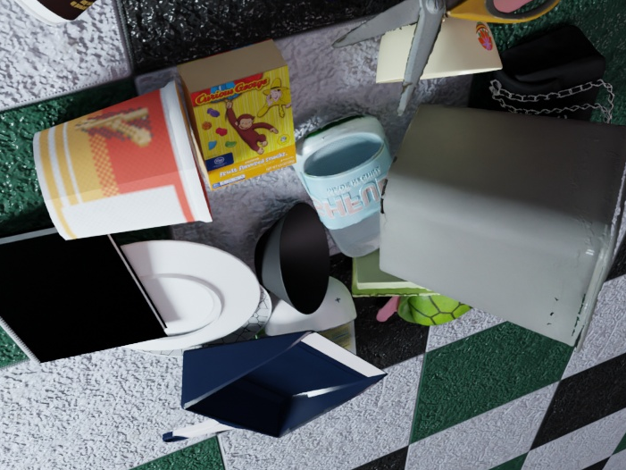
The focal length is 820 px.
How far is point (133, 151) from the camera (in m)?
0.639
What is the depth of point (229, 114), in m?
0.741
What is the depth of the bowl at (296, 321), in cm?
99.4
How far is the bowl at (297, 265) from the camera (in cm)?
92.1
